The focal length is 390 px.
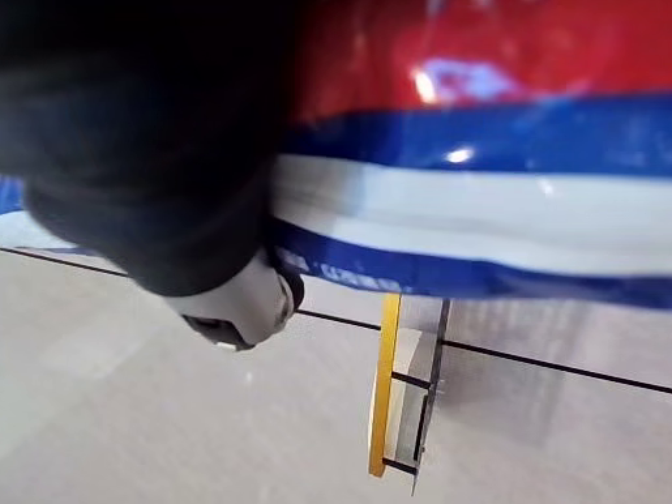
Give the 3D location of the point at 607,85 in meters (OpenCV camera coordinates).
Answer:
(0.034, -0.021, 0.053)

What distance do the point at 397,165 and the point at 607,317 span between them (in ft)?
1.341

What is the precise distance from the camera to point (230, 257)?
78mm

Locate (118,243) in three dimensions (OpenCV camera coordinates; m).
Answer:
(-0.037, -0.001, 0.065)

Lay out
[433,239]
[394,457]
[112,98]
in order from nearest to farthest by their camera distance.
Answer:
[112,98] → [433,239] → [394,457]

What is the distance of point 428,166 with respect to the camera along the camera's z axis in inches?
2.45

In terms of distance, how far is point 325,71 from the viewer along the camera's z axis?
0.062m

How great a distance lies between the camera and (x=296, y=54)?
2.45 inches

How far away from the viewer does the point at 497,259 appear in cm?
6.6

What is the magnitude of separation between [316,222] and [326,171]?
0.034 feet

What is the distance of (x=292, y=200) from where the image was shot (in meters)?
0.077

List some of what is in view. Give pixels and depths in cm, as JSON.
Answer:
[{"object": "tube", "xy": [525, 157], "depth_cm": 5.7}]

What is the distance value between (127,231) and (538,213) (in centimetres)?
6.4

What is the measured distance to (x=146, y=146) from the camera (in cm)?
5.3

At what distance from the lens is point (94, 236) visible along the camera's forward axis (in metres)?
0.064

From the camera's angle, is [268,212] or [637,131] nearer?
[637,131]

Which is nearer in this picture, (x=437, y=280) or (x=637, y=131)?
(x=637, y=131)
